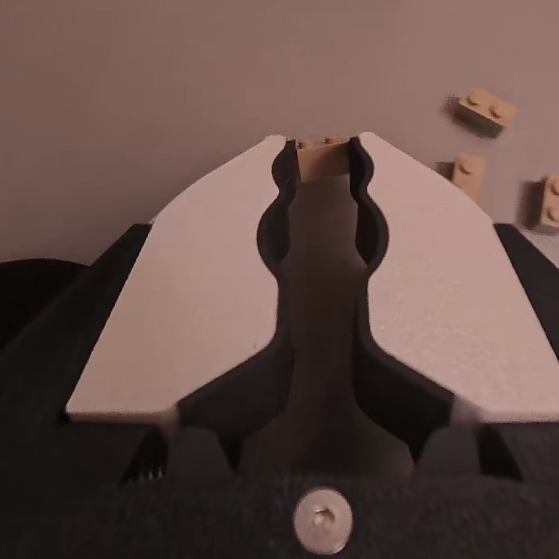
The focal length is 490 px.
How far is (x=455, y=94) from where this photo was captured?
15.3 centimetres

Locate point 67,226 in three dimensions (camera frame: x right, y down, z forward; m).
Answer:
(-0.067, -0.019, 0.167)

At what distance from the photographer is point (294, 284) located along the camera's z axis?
6.08 inches

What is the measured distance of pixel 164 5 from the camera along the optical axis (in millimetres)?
171

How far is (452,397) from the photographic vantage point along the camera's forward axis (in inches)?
2.67

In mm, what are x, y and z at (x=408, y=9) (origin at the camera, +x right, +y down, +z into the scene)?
(46, -97, 157)

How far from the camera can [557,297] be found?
3.08 inches

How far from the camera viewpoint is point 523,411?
0.216ft

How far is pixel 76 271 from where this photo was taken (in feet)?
0.50

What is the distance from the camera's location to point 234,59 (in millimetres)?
165

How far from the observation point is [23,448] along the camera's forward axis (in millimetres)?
68

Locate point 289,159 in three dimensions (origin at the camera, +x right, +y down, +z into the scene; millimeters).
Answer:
(3, -30, 115)
